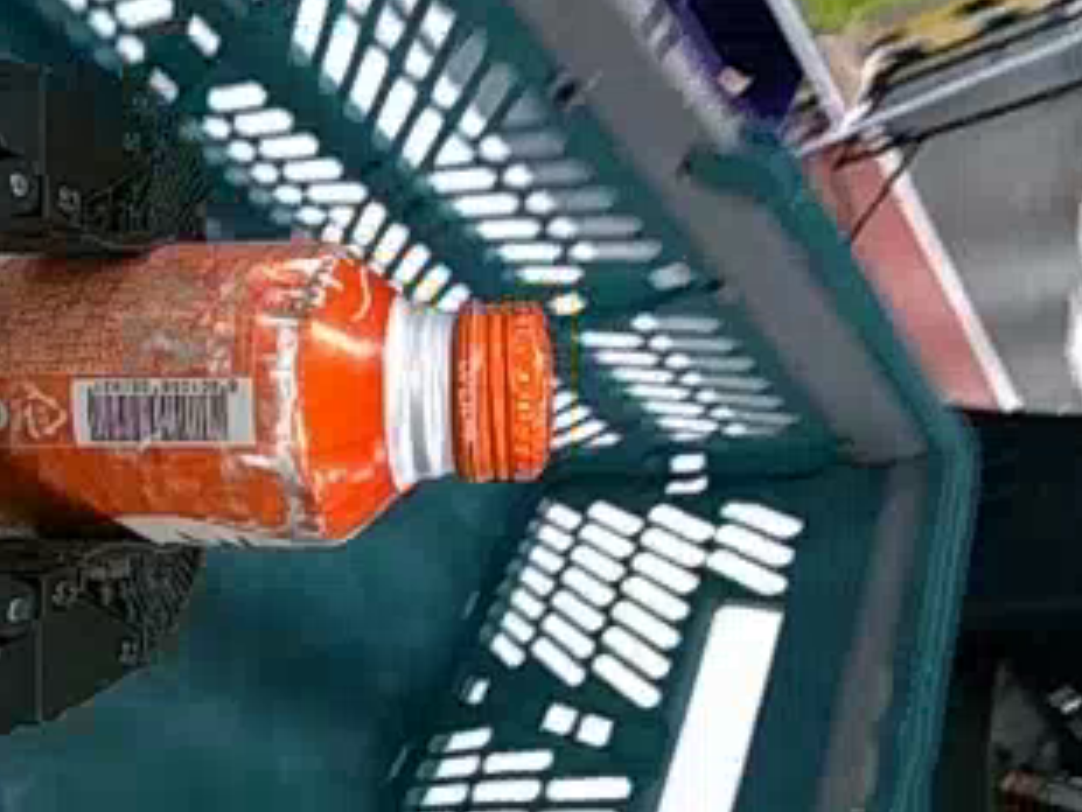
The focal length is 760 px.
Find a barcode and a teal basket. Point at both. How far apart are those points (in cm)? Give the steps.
Barcode: at (166, 411), depth ≈ 14.3 cm
Teal basket: at (940, 558), depth ≈ 28.0 cm
Gap in the image plane ≈ 23.9 cm
Depth gap = 28.0 - 14.3 = 13.7 cm
Total distance = √(gap in the image plane² + depth gap²) = √(23.9² + 13.7²) = 27.5 cm
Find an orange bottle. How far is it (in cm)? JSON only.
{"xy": [82, 309], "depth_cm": 15.3}
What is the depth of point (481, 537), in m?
0.463
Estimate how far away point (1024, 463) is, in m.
1.451
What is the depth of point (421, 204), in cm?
30.9
